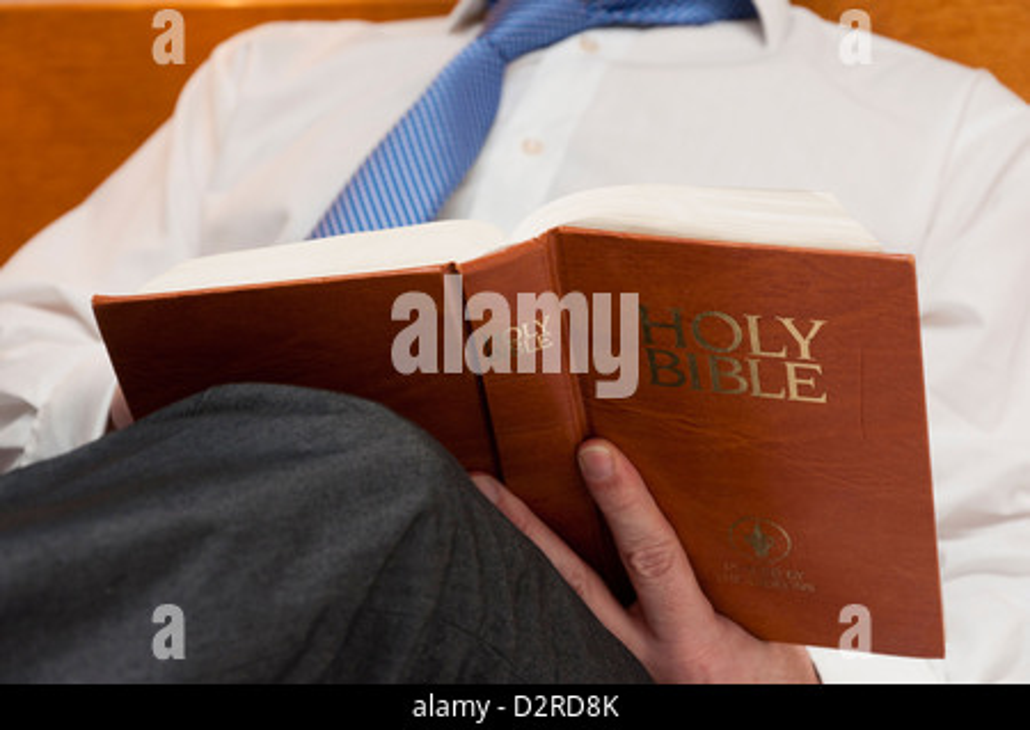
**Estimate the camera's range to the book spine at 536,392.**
About 56.2 centimetres from the camera.

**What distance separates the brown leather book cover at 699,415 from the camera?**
55.4 centimetres, roughly.

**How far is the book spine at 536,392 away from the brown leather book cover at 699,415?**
My estimate is 5.3 centimetres.

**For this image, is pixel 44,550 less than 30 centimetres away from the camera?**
no

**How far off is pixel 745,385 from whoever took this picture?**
54.1 centimetres or so.

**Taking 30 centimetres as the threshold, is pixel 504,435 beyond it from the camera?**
yes

